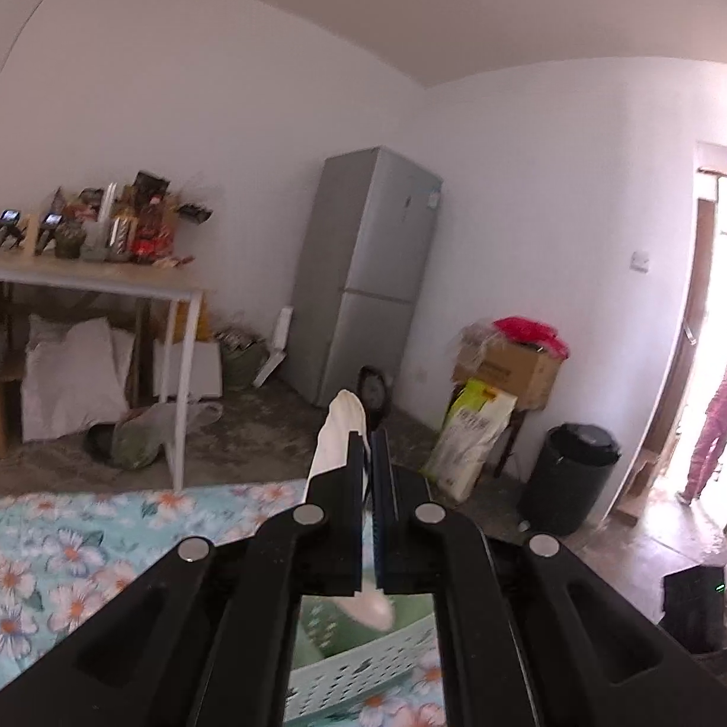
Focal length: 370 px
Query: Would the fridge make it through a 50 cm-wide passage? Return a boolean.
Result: false
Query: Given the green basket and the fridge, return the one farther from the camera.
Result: the fridge
